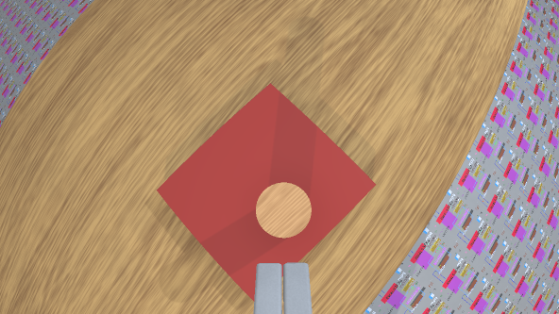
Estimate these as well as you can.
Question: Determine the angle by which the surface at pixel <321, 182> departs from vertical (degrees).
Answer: 90

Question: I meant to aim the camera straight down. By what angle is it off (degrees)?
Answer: 14

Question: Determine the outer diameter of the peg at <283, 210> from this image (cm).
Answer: 3.8

